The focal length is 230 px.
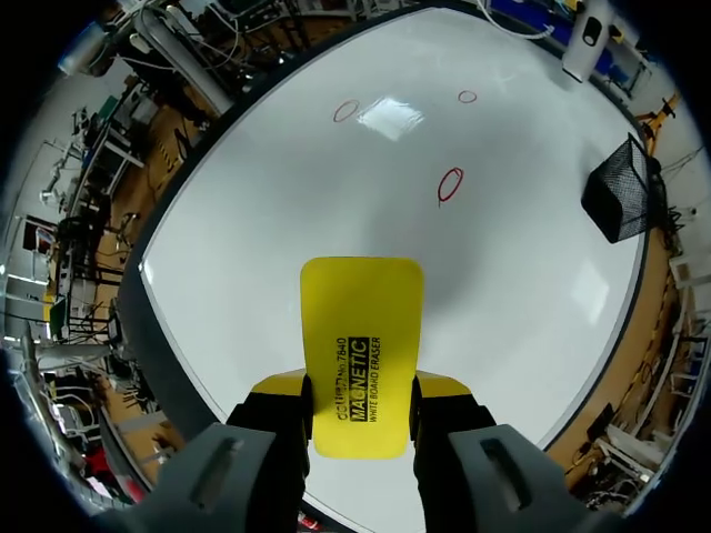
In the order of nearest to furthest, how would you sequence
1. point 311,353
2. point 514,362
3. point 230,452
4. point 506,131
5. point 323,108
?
point 230,452 → point 311,353 → point 514,362 → point 506,131 → point 323,108

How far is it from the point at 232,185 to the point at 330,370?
0.260m

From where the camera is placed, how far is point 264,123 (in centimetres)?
25.5

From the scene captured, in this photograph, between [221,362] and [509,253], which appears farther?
[221,362]

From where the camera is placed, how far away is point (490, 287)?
180 millimetres

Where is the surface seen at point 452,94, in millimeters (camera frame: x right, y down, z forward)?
(114, -221, 213)

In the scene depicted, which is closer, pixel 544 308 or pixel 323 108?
pixel 544 308

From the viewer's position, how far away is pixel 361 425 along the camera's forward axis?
8.9cm

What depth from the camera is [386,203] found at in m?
0.207

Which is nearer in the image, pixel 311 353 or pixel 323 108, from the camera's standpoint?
pixel 311 353

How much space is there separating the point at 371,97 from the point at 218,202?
0.762 feet

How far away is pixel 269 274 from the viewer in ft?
0.712

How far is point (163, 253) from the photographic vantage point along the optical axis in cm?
25.8

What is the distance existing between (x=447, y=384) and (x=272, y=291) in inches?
7.12

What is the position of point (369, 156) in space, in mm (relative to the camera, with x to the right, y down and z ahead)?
(8, -118, 217)

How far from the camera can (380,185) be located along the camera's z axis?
8.28 inches

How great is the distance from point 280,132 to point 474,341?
315mm

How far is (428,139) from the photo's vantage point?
0.687 ft

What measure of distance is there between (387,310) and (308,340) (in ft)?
0.110

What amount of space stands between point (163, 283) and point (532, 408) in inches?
18.82

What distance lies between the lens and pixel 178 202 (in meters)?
0.267

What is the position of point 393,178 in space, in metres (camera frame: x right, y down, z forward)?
(0.031, -0.089, 0.209)

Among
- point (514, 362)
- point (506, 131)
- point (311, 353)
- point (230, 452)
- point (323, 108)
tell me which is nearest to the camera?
point (230, 452)
